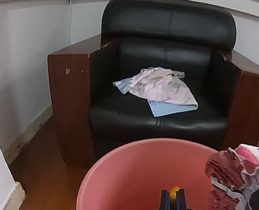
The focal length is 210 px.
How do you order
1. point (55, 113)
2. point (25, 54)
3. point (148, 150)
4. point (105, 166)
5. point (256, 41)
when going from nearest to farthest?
1. point (105, 166)
2. point (148, 150)
3. point (55, 113)
4. point (25, 54)
5. point (256, 41)

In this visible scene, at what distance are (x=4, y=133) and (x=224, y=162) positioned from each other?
112.6cm

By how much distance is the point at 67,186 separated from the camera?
0.847 m

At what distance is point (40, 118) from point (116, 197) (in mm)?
1169

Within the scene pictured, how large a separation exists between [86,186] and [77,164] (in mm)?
801

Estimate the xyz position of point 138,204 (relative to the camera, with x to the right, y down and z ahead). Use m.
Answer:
(0.011, 0.165, 0.315)

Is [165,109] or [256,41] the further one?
[256,41]

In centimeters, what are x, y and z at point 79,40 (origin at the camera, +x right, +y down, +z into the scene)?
(-38.9, -49.6, 149.6)

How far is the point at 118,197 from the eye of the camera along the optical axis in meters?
0.286

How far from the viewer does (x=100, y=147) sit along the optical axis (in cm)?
86.4

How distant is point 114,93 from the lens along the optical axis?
86.5cm

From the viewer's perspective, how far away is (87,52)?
763mm

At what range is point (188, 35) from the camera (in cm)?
114.2

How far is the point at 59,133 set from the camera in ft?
2.987

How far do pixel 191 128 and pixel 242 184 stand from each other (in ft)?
1.956

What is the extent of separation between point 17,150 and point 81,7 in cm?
104.2

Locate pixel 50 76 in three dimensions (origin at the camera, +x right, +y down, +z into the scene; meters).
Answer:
(-0.321, -0.122, 0.790)

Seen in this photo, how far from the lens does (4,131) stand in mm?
972

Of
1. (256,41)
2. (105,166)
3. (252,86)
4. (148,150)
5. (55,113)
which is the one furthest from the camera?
(256,41)

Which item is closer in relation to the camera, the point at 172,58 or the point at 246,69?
the point at 246,69

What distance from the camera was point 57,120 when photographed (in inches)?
34.54

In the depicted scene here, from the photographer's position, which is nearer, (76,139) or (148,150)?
(148,150)

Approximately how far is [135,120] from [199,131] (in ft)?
0.789
